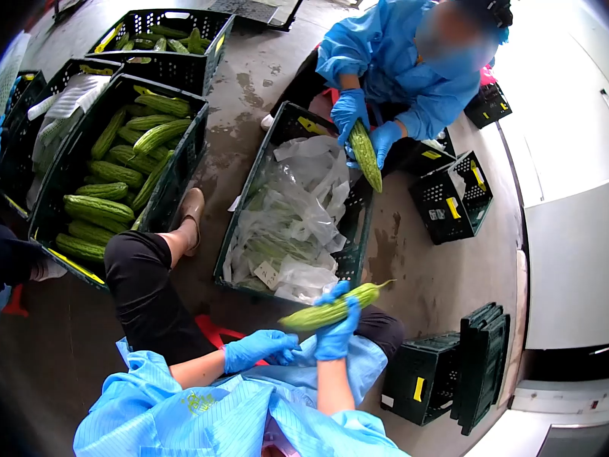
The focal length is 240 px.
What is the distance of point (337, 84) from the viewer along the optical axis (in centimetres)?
60.9

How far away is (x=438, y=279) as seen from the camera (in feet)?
4.052

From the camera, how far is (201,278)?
0.834 metres

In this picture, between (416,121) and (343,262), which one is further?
(343,262)

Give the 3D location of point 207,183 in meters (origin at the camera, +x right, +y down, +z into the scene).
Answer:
(-0.377, -0.175, 0.844)

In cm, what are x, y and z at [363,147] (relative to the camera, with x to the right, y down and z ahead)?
(15.1, -21.2, 57.2)

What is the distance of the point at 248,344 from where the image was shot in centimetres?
40.0

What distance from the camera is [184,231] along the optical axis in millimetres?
649

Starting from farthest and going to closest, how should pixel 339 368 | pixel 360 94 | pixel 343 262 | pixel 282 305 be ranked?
pixel 282 305
pixel 343 262
pixel 360 94
pixel 339 368

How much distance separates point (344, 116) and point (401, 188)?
79.5 centimetres

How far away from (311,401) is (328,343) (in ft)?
0.458

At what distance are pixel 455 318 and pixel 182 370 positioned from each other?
160.7cm

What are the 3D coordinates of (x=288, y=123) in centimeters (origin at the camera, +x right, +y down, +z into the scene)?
(-6.2, -38.6, 80.8)

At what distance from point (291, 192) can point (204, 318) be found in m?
0.523

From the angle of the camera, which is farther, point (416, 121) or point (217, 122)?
point (217, 122)

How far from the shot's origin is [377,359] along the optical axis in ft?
1.494

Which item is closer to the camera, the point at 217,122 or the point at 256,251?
the point at 256,251

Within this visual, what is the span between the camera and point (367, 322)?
509mm

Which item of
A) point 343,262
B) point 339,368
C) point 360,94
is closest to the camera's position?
point 339,368

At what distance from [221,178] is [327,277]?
1.801 feet

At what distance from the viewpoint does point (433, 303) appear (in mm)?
1184

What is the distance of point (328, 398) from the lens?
0.388m

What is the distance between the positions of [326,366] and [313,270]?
35.5cm
